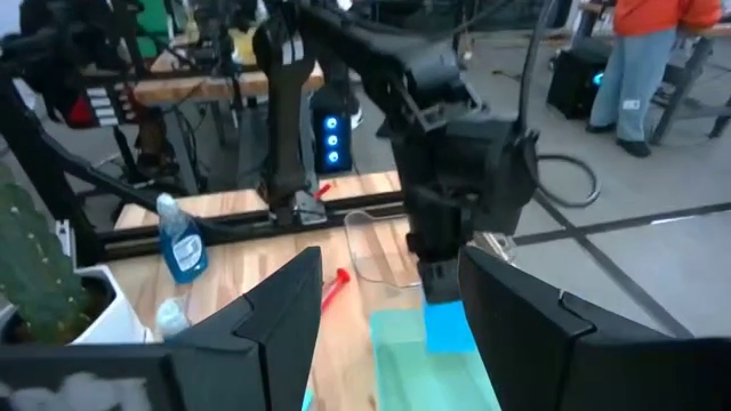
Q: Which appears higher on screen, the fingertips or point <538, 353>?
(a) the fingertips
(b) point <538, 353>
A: (a) the fingertips
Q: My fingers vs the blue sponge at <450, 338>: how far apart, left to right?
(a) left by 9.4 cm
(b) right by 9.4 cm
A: (b) right by 9.4 cm
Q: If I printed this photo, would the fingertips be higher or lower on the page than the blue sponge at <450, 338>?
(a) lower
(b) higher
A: (b) higher
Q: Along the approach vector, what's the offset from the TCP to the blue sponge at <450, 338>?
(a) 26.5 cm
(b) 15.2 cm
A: (a) 26.5 cm
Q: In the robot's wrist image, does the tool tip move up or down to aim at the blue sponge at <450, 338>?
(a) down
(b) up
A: (a) down
